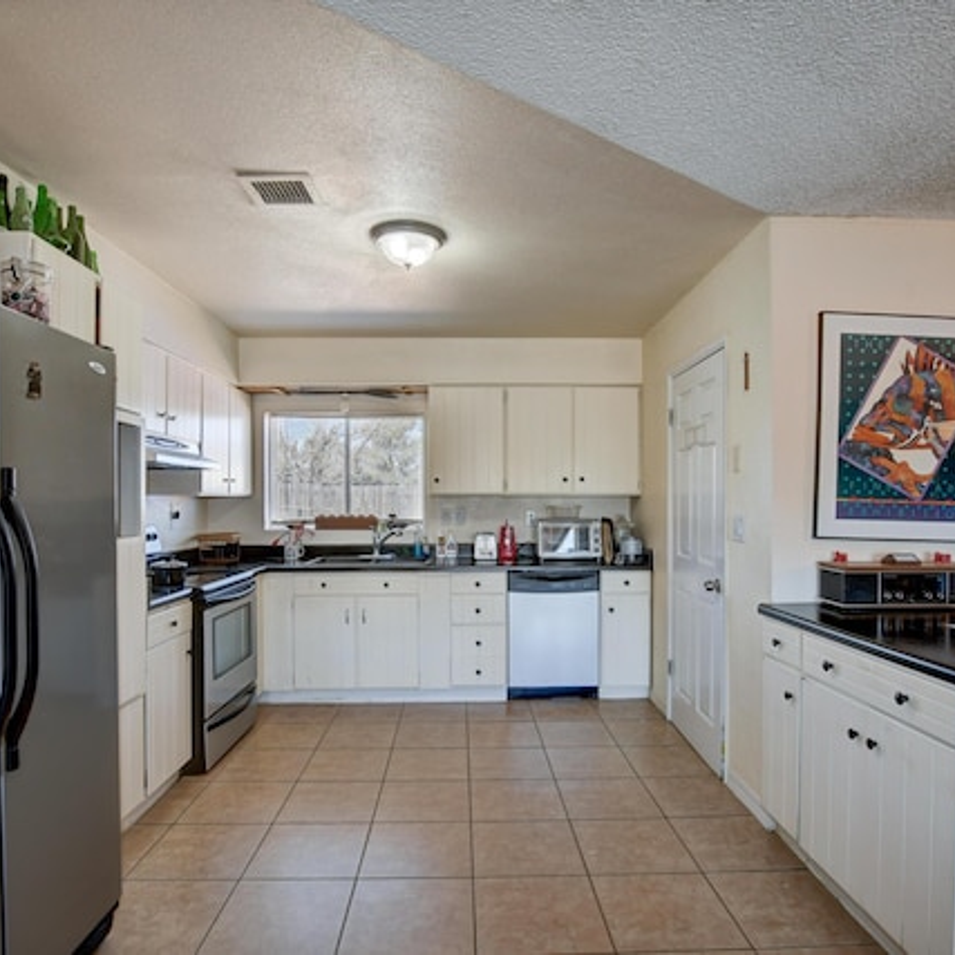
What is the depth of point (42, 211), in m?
2.105
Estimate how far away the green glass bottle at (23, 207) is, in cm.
196.9
